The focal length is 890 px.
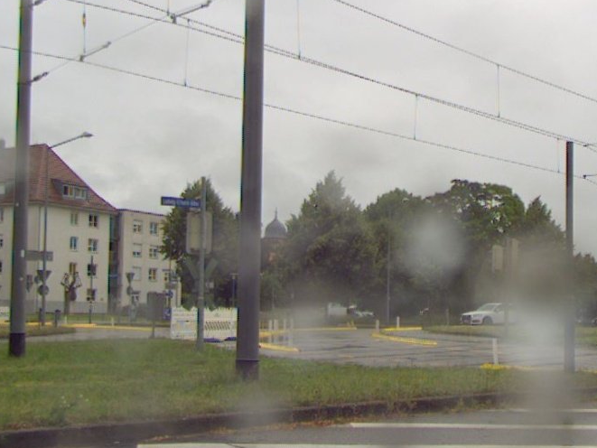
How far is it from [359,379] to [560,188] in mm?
4960

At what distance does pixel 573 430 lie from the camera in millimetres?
8863

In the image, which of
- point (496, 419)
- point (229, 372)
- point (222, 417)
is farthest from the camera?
point (229, 372)

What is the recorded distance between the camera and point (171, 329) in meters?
26.9

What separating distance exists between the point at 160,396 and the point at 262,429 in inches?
42.3

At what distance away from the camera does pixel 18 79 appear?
19.2 metres

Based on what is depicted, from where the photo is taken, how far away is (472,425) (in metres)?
8.87

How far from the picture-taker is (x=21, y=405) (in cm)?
836

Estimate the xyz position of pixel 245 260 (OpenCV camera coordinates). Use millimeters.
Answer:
(-753, 501, 12485)

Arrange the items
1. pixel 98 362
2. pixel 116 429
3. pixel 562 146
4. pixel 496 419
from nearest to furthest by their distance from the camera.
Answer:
pixel 116 429, pixel 496 419, pixel 562 146, pixel 98 362

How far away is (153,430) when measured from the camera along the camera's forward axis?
27.0 feet

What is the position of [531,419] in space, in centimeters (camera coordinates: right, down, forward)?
(250, 202, 941)

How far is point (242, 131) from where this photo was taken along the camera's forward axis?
1268 cm

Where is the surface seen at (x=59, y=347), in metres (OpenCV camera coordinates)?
(-5.36, 2.65, 19.85)

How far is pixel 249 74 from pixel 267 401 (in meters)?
5.32

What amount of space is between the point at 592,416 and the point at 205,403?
14.5 feet

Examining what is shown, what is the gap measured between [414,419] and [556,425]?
144cm

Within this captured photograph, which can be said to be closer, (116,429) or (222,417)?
(116,429)

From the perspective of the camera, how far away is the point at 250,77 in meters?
12.6

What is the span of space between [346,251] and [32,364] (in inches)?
2263

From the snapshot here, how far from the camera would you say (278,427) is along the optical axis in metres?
8.73

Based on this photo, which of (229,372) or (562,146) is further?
(562,146)

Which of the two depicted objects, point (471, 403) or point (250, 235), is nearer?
point (471, 403)
